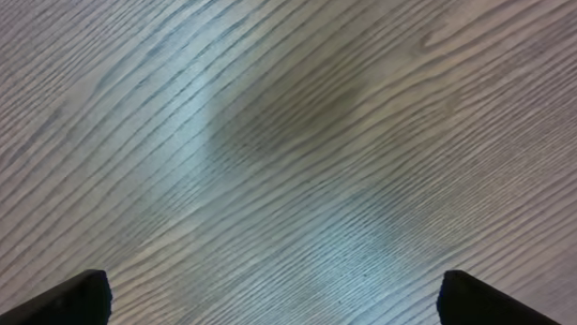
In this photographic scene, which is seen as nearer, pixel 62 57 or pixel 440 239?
pixel 62 57

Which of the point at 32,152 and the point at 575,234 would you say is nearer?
the point at 32,152

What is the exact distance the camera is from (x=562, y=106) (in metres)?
0.288

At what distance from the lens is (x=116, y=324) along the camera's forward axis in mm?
293

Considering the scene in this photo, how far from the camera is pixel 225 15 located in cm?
24.3

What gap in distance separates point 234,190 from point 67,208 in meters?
0.133

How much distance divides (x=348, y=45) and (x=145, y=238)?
0.219 m

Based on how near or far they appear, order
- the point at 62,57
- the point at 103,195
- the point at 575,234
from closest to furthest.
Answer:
the point at 62,57 < the point at 103,195 < the point at 575,234

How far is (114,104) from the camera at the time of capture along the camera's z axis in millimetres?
249

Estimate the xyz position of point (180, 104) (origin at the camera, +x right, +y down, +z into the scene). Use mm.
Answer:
(-81, -43, 254)

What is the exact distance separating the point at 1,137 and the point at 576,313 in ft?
1.710

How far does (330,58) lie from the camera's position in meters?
0.258

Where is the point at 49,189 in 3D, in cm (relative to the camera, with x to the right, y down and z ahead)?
(-18.6, 2.1, 25.9)

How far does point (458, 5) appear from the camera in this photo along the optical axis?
0.259m

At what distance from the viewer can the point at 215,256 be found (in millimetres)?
287

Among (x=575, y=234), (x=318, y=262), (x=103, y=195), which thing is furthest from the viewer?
(x=575, y=234)

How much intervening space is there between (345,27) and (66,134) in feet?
0.725

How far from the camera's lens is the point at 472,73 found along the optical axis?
0.896ft

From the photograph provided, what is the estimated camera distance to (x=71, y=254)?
0.273 meters

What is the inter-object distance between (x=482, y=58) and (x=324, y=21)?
125 mm

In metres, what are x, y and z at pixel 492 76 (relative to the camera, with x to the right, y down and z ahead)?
(0.157, -0.066, 0.275)

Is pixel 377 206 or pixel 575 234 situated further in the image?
pixel 575 234

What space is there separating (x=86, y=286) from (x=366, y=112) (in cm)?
22.9
